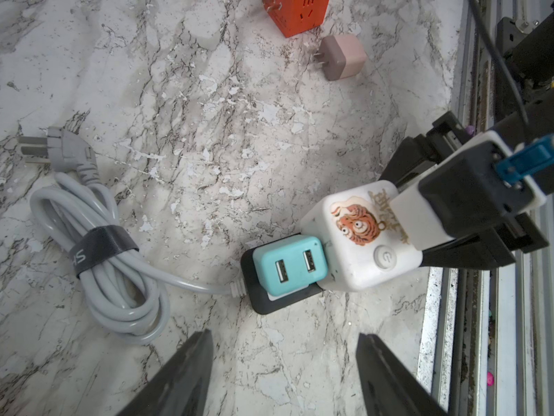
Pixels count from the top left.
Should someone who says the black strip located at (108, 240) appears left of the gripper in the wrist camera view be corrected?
no
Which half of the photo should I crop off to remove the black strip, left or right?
left
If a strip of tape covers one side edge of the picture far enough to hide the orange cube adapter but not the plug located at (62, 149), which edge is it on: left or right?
right
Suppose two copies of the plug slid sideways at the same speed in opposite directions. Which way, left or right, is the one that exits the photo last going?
right
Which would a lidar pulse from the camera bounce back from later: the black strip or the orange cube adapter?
the orange cube adapter
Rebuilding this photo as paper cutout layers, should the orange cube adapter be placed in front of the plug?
no
